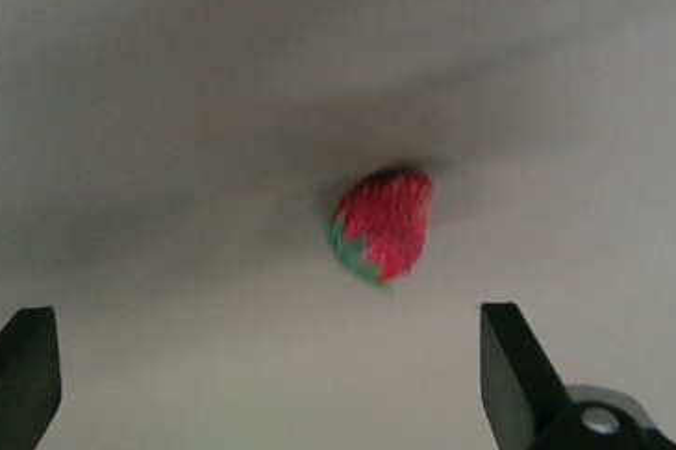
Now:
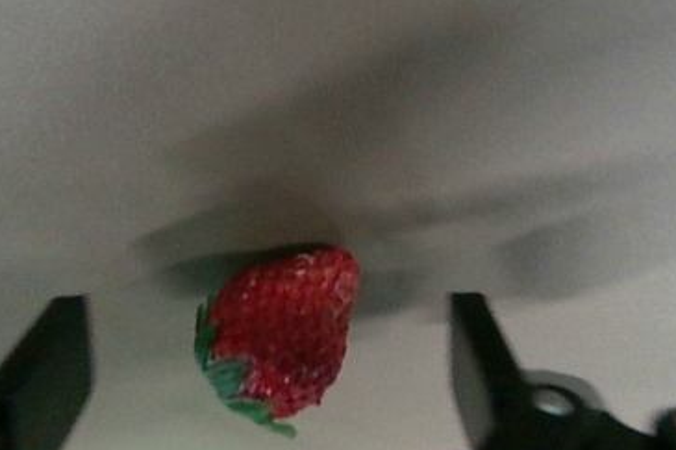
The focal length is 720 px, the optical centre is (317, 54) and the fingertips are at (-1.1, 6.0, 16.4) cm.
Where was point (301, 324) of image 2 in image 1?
[397, 220]
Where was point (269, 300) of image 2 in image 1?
[375, 204]
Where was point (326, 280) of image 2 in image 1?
[412, 191]
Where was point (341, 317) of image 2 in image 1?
[423, 215]
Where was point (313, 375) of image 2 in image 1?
[406, 251]
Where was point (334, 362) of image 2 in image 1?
[419, 243]
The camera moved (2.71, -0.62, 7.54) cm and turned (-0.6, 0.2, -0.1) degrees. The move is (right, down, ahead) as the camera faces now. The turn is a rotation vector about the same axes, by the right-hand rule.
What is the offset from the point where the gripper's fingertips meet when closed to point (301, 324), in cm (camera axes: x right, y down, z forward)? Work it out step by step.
In image 1: (397, 220)
Lens distortion: small
With the camera's turn undone = (397, 220) rotated by (0.6, -0.2, 0.1) degrees = (394, 212)
Shift in y = 212 - 324 = -112 px
Pixels from centre = 212 - 54 = 158 px
Depth = (focal length * move down - pixels from centre * move ahead) / shift = (720 * (-0.62) - 158 * 7.54) / (-112) = (-446.4 - 1191.32) / (-112) = -1637.72 / (-112) = 14.6 cm
Right of the camera = (x - centre x) * depth / focal length = (301 - 317) * 14.6 / 720 = -0.3 cm
Down from the camera = (y - centre y) * depth / focal length = (324 - 54) * 14.6 / 720 = 5.5 cm
Offset = (right, down, depth) - fingertips = (-0.3, 5.5, 14.6) - (-1.1, 6.0, 16.4) = (0.8, -0.5, -1.8) cm
Would closing now pinch that exact spot? yes
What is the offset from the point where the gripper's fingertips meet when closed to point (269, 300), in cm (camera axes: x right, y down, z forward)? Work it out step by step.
In image 1: (375, 204)
Lens distortion: small
With the camera's turn undone = (375, 204) rotated by (0.6, -0.2, 0.1) degrees = (372, 196)
Shift in y = 196 - 300 = -104 px
Pixels from centre = 196 - 54 = 142 px
Depth = (focal length * move down - pixels from centre * move ahead) / shift = (720 * (-0.62) - 142 * 7.54) / (-104) = (-446.4 - 1070.68) / (-104) = -1517.08 / (-104) = 14.6 cm
Right of the camera = (x - centre x) * depth / focal length = (269 - 317) * 14.6 / 720 = -1.0 cm
Down from the camera = (y - centre y) * depth / focal length = (300 - 54) * 14.6 / 720 = 5.0 cm
Offset = (right, down, depth) - fingertips = (-1.0, 5.0, 14.6) - (-1.1, 6.0, 16.4) = (0.1, -1.0, -1.8) cm
Would closing now pinch that exact spot? maybe
